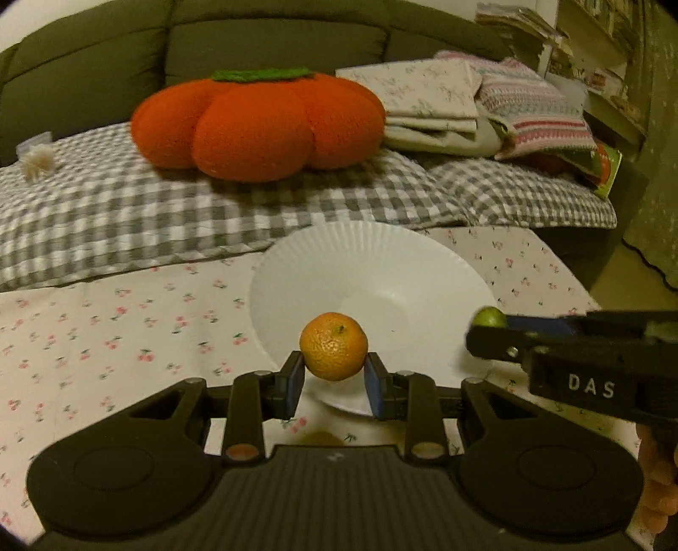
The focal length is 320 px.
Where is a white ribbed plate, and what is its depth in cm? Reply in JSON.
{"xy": [413, 295], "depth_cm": 29.9}
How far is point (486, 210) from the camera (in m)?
0.428
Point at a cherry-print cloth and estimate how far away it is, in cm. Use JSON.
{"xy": [83, 351], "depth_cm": 21.6}
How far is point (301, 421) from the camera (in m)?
0.207
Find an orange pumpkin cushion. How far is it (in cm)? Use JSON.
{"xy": [236, 131], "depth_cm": 27.7}
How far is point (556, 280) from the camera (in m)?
0.349
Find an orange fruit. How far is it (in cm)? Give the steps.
Location: (333, 343)
Opposite edges: (304, 357), (365, 335)
Size in the image = sqrt((365 - 304)^2 + (357 - 335)^2) = 65 px
True size ≈ 3.0 cm
Depth = focal length * true size / size in the image = 320 * 3.0 / 65 = 14.8 cm
